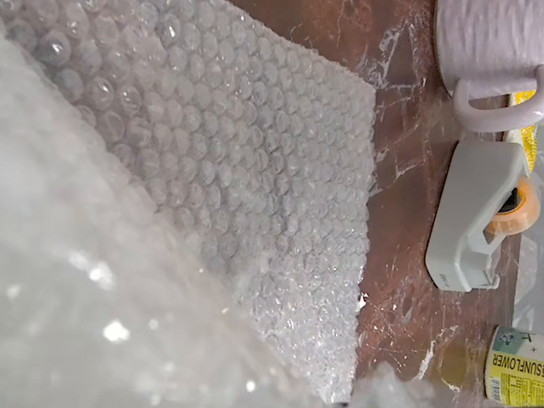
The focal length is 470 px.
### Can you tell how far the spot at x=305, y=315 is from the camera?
That's 25.8 cm.

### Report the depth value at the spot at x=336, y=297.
Looks like 28.3 cm.

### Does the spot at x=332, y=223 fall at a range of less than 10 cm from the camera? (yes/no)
No

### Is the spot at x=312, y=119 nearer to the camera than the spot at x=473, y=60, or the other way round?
That would be the spot at x=312, y=119.

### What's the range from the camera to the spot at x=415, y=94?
It's roughly 35.5 cm from the lens.

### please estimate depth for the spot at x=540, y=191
It's 68.7 cm away.

